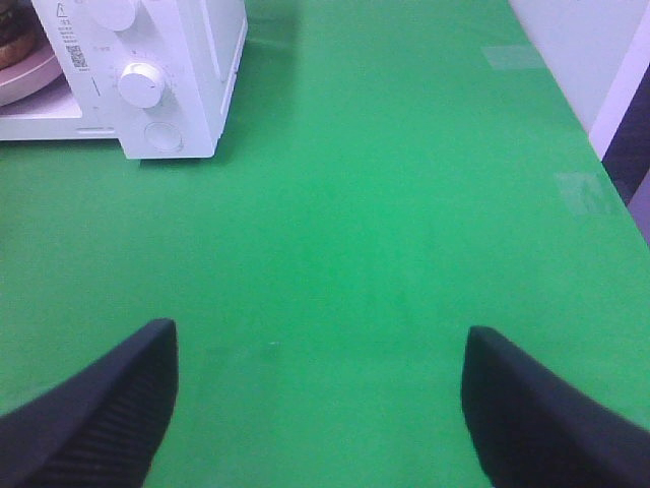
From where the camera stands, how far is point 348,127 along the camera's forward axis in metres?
0.574

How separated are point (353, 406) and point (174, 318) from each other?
0.527ft

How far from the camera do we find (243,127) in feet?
1.895

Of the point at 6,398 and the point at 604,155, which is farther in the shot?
the point at 604,155

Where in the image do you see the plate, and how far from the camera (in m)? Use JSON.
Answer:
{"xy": [30, 76], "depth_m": 0.522}

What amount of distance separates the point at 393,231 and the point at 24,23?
1.480 feet

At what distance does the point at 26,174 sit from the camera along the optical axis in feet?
1.755

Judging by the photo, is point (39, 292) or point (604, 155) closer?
point (39, 292)

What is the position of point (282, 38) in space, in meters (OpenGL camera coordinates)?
(-0.059, 0.261, -0.709)

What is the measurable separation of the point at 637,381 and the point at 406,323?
0.167m

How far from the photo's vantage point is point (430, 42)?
69.3 centimetres

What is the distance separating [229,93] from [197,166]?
98mm

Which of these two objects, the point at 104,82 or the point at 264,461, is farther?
the point at 104,82

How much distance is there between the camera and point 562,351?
0.386m

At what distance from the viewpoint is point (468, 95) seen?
24.01 inches

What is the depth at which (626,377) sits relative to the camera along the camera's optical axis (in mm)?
371

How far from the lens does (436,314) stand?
1.346 ft

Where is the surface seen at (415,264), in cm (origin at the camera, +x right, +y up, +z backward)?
(7.9, -3.4, -44.4)
